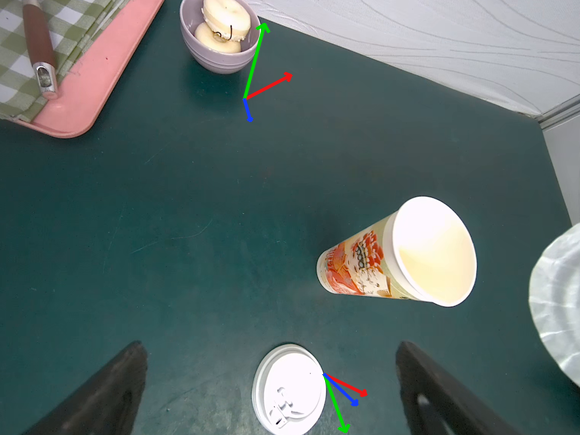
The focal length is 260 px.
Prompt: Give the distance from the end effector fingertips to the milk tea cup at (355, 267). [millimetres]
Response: 192 mm

